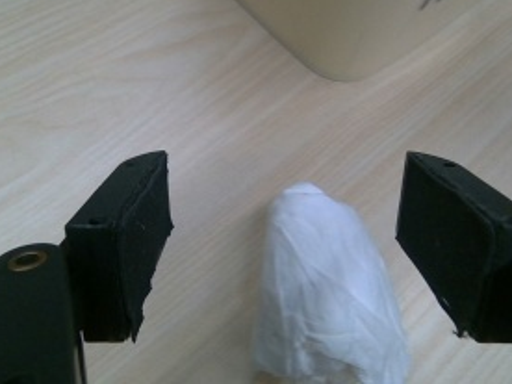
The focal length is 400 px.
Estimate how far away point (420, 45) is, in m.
0.227
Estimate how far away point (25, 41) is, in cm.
20.5
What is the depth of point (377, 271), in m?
0.137
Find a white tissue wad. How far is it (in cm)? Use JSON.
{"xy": [329, 332], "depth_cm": 12.3}
